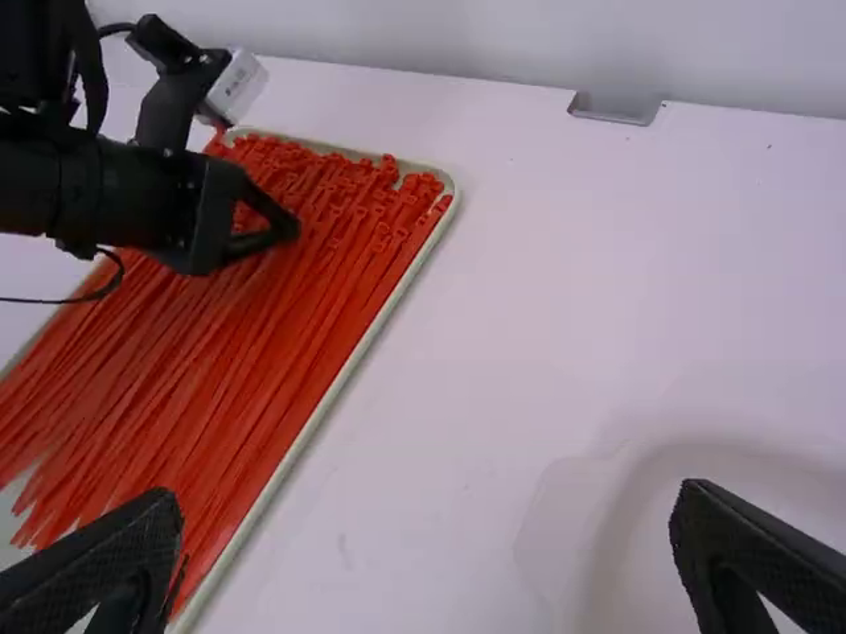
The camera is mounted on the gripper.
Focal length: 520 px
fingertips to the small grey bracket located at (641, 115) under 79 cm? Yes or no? Yes
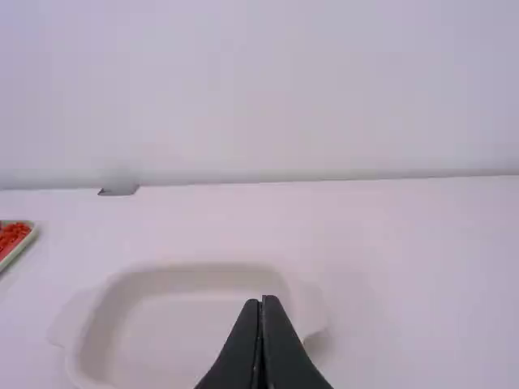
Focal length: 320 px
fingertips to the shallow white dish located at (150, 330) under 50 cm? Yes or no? Yes
